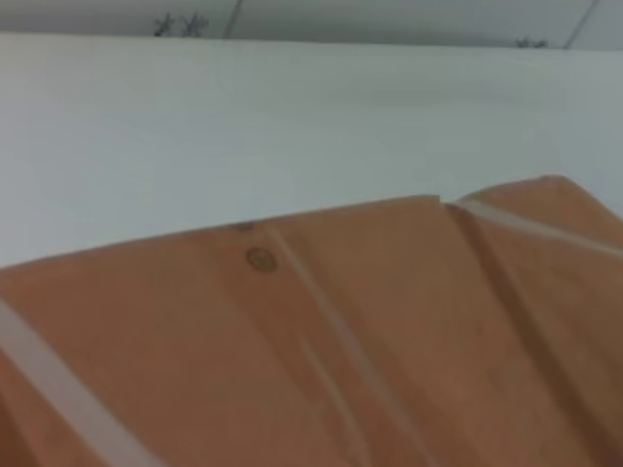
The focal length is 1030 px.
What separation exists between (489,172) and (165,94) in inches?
9.75

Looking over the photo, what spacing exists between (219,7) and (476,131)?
0.219 m

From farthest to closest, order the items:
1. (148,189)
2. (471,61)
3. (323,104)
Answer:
(471,61) → (323,104) → (148,189)

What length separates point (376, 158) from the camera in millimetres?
713

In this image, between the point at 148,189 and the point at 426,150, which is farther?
the point at 426,150

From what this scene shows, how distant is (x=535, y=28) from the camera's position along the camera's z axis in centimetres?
97.6

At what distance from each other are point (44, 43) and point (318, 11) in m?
0.242

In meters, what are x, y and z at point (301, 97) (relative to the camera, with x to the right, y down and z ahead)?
(-0.007, -0.098, 0.741)

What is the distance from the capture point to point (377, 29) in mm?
868

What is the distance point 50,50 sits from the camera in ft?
2.162

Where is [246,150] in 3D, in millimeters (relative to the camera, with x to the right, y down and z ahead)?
(-41, -53, 656)

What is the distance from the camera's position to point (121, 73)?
0.670 meters

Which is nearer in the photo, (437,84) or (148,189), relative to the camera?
(148,189)

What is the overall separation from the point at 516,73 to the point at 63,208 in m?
0.518

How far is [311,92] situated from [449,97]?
0.454 ft

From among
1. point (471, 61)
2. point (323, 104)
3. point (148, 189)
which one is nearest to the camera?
point (148, 189)

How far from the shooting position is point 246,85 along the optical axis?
72.3 centimetres

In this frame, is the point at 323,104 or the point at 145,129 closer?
the point at 145,129

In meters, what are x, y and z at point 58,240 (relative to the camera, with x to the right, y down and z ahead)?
(-0.128, 0.004, 0.520)

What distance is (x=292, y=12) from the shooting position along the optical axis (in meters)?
0.805

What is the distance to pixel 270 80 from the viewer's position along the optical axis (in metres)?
0.744

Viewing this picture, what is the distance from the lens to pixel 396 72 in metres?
0.837

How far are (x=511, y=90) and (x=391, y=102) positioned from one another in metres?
0.155
